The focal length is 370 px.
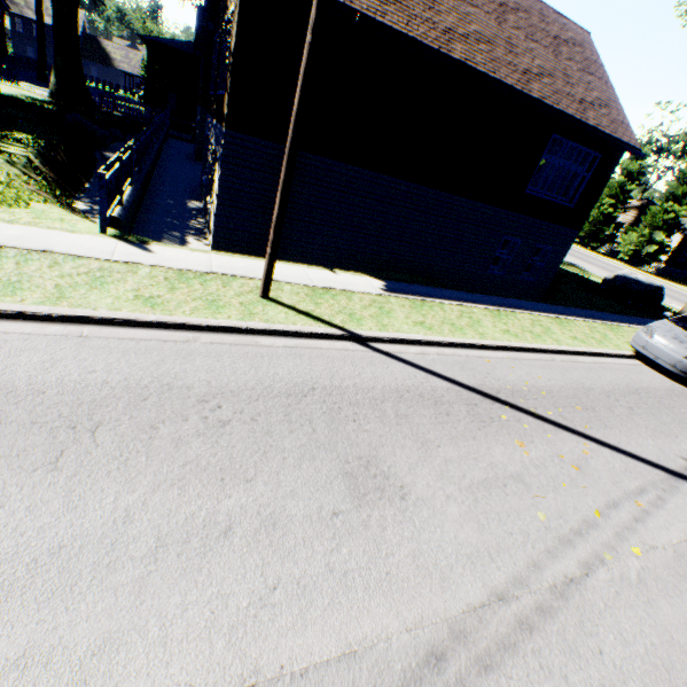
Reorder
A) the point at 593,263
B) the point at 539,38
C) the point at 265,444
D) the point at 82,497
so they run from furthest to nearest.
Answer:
the point at 593,263, the point at 539,38, the point at 265,444, the point at 82,497

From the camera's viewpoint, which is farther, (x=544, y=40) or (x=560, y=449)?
(x=544, y=40)

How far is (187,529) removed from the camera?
3.02 m

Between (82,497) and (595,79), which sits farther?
(595,79)

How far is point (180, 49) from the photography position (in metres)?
40.2

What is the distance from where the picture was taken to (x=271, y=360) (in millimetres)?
5476

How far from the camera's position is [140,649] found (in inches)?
90.9

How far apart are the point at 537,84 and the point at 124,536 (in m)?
16.4

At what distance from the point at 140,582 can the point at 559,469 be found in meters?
5.08

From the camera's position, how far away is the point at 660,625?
3.49 meters

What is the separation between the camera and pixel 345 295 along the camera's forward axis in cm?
835

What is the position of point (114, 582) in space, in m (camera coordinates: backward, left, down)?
(-2.57, 1.60, 1.67)

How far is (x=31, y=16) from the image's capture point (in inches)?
2551

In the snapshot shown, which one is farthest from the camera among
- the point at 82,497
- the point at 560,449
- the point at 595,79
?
the point at 595,79

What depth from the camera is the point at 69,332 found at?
475 centimetres

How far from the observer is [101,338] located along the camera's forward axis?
4.81m

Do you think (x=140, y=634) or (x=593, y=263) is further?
(x=593, y=263)

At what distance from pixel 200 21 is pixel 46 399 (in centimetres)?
3055

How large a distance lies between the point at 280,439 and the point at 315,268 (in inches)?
238

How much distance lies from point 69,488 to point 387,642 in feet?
9.18

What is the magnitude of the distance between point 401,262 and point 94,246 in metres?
10.0

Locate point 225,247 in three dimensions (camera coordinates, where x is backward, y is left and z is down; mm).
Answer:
(-11461, 3728, -3032)

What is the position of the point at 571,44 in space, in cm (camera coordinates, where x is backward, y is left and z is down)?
(-1535, -957, -1257)
